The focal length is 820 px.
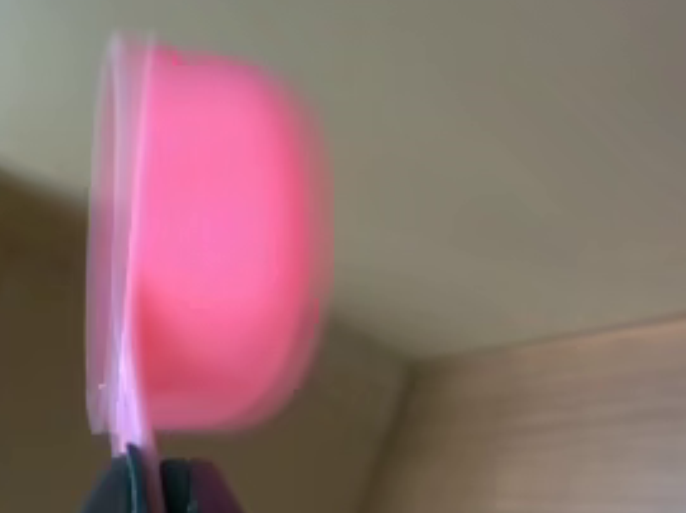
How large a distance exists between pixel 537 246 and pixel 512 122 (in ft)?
0.639

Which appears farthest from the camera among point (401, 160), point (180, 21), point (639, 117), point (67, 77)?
point (67, 77)

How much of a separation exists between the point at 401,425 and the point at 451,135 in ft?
2.115

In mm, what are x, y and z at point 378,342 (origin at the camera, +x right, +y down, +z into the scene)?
(46, 125, 1259)

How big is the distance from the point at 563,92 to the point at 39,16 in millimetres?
454

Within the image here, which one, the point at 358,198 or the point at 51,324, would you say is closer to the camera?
the point at 358,198

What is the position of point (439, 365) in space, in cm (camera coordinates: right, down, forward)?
(12.6, 14.9, 120.7)

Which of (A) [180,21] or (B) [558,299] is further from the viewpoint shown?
(B) [558,299]

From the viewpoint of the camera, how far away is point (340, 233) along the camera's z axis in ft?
3.087

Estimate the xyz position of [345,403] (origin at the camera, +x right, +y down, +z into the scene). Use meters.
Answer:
(-0.002, 0.215, 1.256)

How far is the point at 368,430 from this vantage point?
1258mm

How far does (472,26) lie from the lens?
21.88 inches

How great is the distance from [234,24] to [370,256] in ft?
1.298

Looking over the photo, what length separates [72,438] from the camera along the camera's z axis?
111.5 cm

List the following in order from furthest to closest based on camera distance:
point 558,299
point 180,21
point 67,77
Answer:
point 558,299 > point 67,77 > point 180,21

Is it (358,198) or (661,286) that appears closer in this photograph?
(661,286)

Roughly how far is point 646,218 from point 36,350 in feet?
2.640

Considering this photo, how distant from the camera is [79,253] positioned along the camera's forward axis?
1167 mm

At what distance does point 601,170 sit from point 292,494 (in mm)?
722

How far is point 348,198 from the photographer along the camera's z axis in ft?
2.803

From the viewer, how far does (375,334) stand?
1226 mm

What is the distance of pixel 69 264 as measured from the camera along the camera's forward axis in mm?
1159

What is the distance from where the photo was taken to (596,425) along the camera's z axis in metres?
0.865
